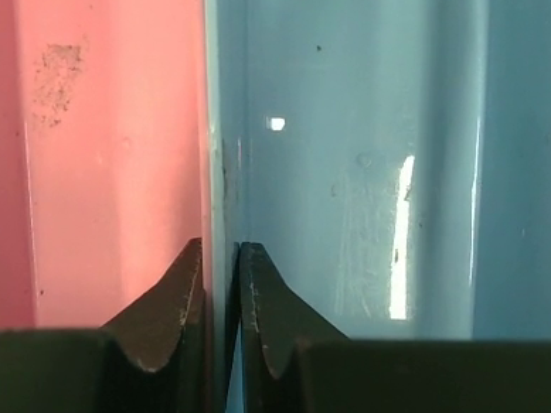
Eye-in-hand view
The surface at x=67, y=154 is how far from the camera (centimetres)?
16.7 centimeters
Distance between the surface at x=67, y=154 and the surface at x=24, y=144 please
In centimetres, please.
1.3 centimeters
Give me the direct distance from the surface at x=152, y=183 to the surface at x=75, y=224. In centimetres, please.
2.7 centimeters
